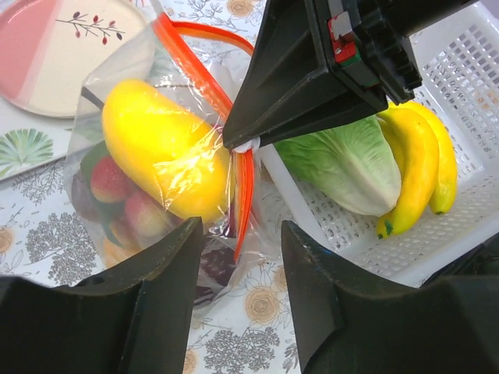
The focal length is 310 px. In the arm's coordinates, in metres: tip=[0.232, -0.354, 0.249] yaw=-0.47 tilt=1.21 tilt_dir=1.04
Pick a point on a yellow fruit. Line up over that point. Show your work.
Yellow fruit: at (167, 149)
Where the gripper would land: (229, 244)
Gap right in the image ≈ -0.041 m
Gap up in the image ≈ 0.051 m
Image right, in the arm's axes = (cos(yaw), sin(yaw)) = (cos(-0.47), sin(-0.47)) = (0.892, -0.453)
Image up, in the arm's axes = (-sin(yaw), cos(yaw)) = (0.453, 0.892)
Move = gap right × image right + gap up × image up = -0.041 × (0.892, -0.453) + 0.051 × (0.453, 0.892) = (-0.013, 0.064) m
New position = tip + move = (0.232, -0.354) + (-0.013, 0.064) = (0.219, -0.290) m
Length of the move = √((-0.013)² + 0.064²) = 0.065 m
Lined up already (within 0.02 m)? 0.065 ≥ 0.02, so no
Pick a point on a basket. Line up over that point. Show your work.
Basket: at (456, 51)
Where the gripper would land: (229, 244)
Gap right in the image ≈ 0.314 m
Gap up in the image ≈ 0.280 m
Image right, in the arm's axes = (cos(yaw), sin(yaw)) = (cos(-0.47), sin(-0.47)) = (0.892, -0.453)
Image up, in the arm's axes = (-sin(yaw), cos(yaw)) = (0.453, 0.892)
Move = gap right × image right + gap up × image up = 0.314 × (0.892, -0.453) + 0.280 × (0.453, 0.892) = (0.407, 0.108) m
New position = tip + move = (0.232, -0.354) + (0.407, 0.108) = (0.639, -0.246) m
Length of the move = √(0.407² + 0.108²) = 0.421 m
Lined up already (within 0.02 m)? 0.421 ≥ 0.02, so no
